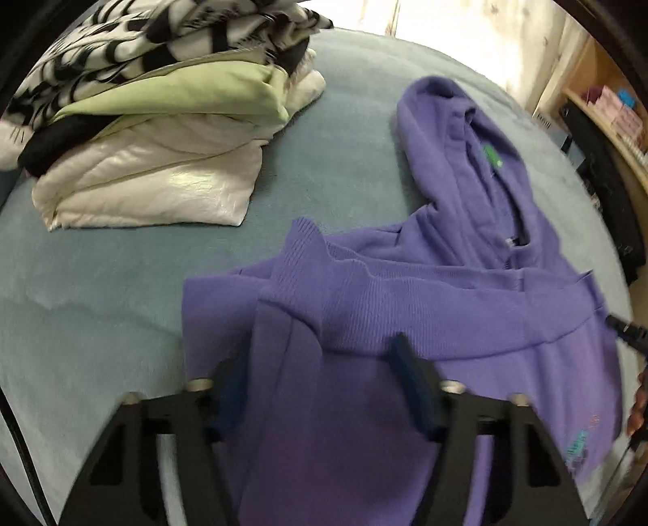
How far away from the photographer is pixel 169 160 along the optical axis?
4.58 inches

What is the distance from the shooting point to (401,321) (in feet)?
0.389

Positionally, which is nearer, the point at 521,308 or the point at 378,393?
the point at 378,393

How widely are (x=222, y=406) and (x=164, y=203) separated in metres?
0.132

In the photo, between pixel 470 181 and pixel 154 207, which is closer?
pixel 154 207

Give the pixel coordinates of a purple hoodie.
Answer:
[445, 307]

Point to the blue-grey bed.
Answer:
(101,283)

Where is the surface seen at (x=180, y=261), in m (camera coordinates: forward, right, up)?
(0.141, -0.091, 0.009)

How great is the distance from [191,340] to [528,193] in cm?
35.0

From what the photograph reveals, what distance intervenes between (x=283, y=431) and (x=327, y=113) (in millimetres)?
287

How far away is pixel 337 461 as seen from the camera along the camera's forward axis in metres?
0.091

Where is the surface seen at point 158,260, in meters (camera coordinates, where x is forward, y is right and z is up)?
(0.137, -0.107, 0.009)

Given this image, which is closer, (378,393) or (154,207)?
(378,393)

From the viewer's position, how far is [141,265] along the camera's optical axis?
132 mm

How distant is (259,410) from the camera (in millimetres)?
86

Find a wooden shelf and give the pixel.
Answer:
(590, 71)

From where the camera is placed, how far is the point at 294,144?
0.207m

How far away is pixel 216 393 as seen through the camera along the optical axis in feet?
0.223

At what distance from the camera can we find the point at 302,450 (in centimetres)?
8.6

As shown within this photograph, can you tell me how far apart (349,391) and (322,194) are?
141mm
